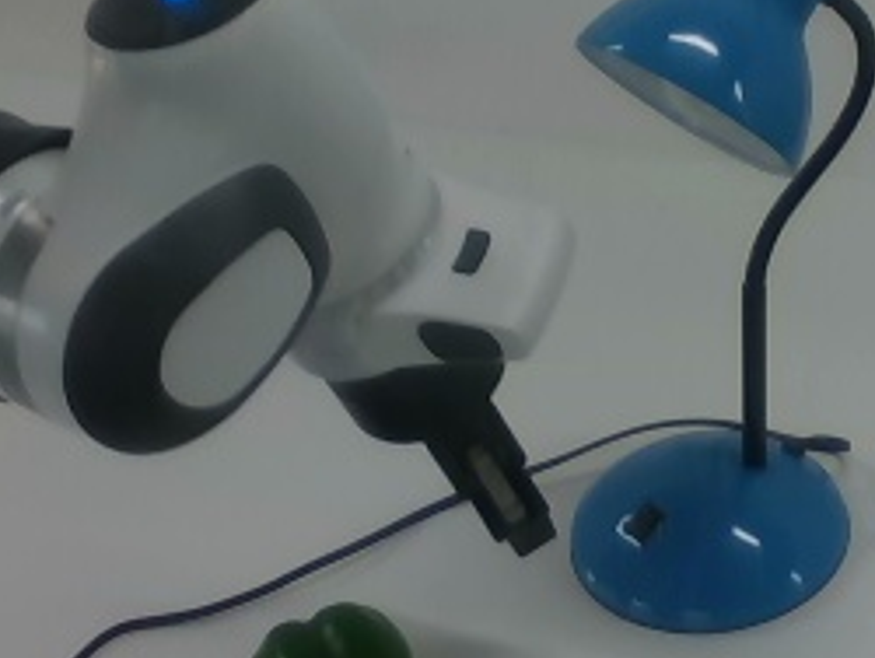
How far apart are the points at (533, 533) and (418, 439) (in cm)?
11.7
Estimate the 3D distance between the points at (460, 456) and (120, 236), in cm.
22.0
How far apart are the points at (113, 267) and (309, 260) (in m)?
0.075
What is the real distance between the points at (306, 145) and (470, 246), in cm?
9.1
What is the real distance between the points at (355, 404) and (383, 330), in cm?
6.5
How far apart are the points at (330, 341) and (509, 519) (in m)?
0.123
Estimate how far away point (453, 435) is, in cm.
87.9
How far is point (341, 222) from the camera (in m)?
0.785
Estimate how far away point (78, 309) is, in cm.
71.0
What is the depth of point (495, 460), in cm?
90.9
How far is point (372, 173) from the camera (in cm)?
78.8
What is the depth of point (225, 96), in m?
0.730
